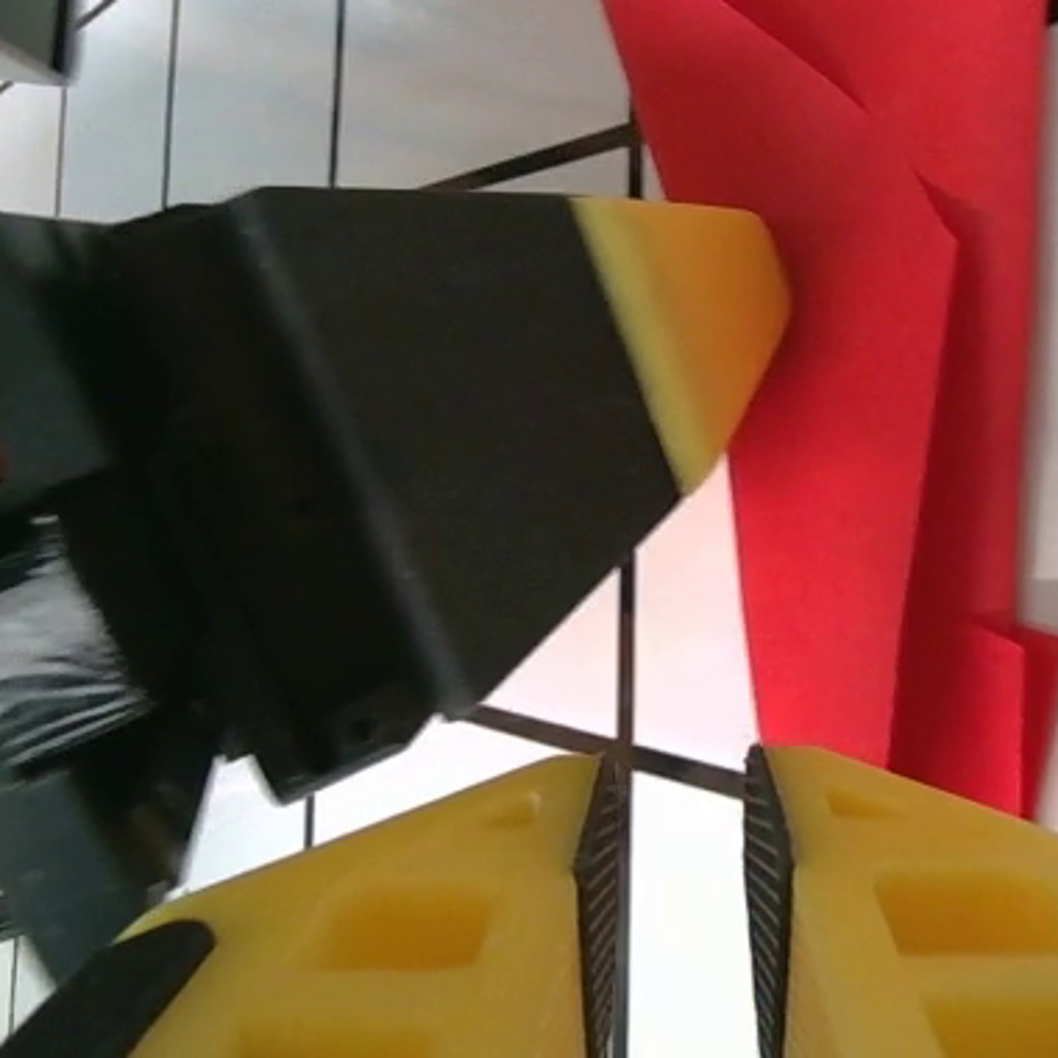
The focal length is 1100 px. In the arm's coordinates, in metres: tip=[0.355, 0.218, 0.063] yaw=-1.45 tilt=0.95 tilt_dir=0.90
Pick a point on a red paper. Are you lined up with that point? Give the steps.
Red paper: pixel (883, 279)
Going straight down, the gripper lands at: (988, 738)
Offset right in the image ~ -0.008 m
Offset up in the image ~ 0.056 m
Image right, in the arm's axes = (cos(yaw), sin(yaw)) = (cos(-1.45), sin(-1.45)) = (0.121, -0.993)
Image up, in the arm's axes = (-sin(yaw), cos(yaw)) = (0.993, 0.121)
Move = offset right * image right + offset up * image up = -0.008 * (0.121, -0.993) + 0.056 * (0.993, 0.121) = (0.055, 0.015) m
Goal = tip + move = (0.355, 0.218) + (0.055, 0.015) = (0.410, 0.233) m
Length of the move = sqrt(0.055**2 + 0.015**2) = 0.057 m
Lined up (within 0.02 m)? 0.057 >= 0.02, so no
